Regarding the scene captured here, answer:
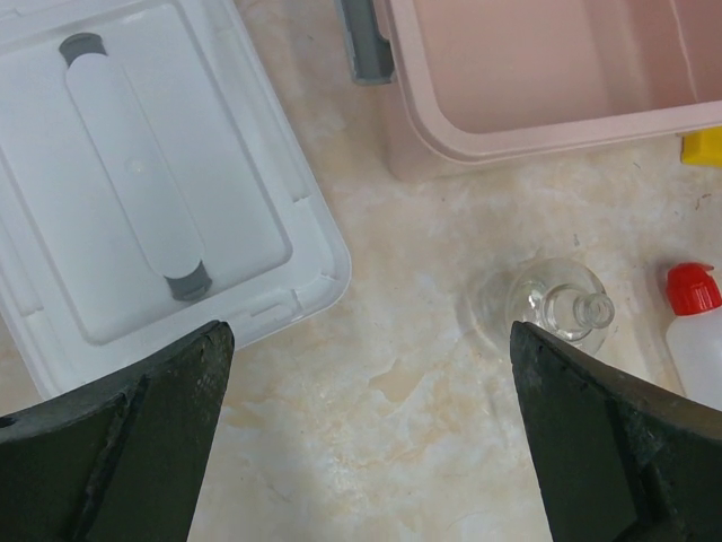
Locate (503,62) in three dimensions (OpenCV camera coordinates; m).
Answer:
(0.118, -0.172, 0.398)

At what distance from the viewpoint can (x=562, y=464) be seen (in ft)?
0.357

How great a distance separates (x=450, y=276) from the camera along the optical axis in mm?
378

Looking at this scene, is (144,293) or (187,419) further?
(144,293)

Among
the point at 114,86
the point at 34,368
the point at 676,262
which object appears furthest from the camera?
the point at 676,262

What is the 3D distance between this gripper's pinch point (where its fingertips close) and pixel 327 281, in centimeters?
20.2

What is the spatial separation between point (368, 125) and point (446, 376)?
20.1cm

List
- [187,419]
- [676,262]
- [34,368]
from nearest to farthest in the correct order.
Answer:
[187,419]
[34,368]
[676,262]

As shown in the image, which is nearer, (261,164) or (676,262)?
(261,164)

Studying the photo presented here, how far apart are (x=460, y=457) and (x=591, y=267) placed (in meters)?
0.188

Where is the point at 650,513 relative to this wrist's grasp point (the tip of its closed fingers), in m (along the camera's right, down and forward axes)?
(0.043, 0.018, -0.075)

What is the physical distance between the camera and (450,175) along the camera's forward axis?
37.5 centimetres

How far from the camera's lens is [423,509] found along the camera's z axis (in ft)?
1.180

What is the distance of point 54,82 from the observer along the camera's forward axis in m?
0.339

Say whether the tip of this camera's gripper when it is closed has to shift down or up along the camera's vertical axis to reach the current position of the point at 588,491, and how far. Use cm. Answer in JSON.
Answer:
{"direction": "down", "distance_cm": 2.4}

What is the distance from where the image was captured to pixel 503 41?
0.400m

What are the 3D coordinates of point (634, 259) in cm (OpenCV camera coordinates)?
(23.2, -1.0, 40.7)

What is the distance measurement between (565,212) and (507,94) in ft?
0.357

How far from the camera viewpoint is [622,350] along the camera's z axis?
39.8 centimetres

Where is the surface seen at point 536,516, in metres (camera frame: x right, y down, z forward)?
(0.136, 0.191, 0.374)

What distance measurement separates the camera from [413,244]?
14.77 inches

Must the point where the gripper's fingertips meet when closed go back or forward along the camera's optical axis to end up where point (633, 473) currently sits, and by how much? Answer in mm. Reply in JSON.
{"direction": "back", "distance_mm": 70}

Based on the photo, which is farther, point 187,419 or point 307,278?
point 307,278

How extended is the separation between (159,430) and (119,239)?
0.274 m

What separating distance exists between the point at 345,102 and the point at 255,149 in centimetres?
8.0

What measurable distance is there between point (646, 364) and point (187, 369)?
0.404 m

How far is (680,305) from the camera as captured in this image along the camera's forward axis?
1.231 ft
